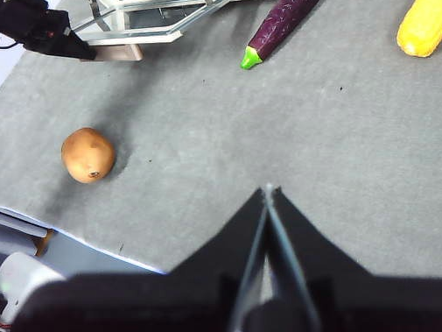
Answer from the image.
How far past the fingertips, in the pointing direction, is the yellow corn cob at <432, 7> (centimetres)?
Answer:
31.4 cm
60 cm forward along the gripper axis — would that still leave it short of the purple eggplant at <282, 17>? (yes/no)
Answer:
no
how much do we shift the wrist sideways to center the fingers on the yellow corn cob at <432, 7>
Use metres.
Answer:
right by 0.170 m
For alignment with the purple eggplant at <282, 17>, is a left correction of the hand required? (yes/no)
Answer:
no
